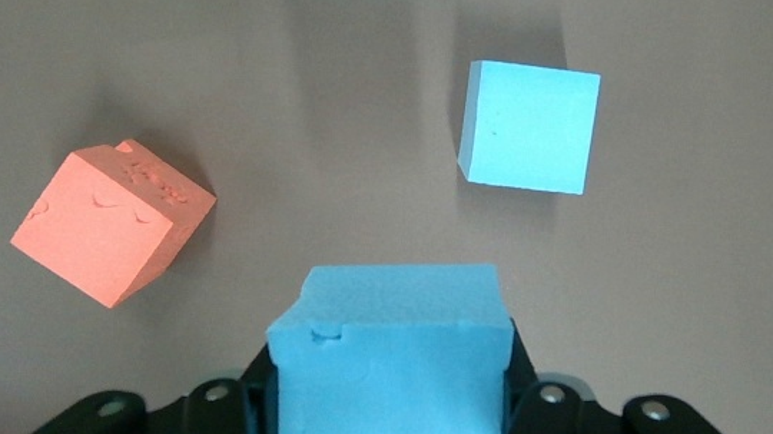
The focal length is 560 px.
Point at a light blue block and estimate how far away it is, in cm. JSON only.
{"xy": [530, 115], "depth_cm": 27.7}
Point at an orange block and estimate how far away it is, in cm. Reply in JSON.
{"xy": [116, 212], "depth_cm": 27.7}
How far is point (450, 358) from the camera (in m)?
0.13
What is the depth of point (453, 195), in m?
0.34
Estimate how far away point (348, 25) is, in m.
0.33
